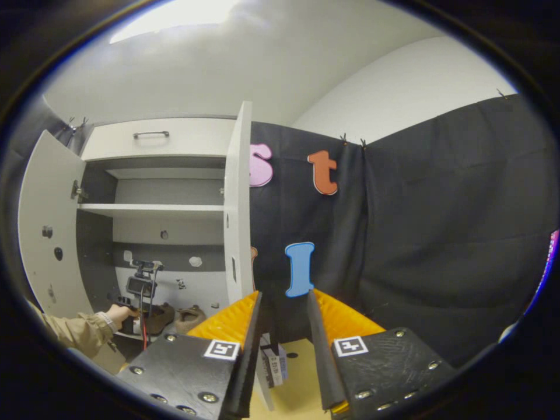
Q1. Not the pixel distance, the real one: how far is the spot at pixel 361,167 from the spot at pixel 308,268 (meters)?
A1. approximately 0.732 m

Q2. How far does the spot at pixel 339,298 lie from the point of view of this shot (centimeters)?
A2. approximately 79.0 cm

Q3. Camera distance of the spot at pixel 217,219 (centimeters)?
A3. approximately 69.7 cm

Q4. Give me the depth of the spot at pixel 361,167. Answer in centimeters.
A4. approximately 102.0 cm

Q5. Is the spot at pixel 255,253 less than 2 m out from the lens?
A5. yes

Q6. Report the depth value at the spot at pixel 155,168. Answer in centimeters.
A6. approximately 49.9 cm

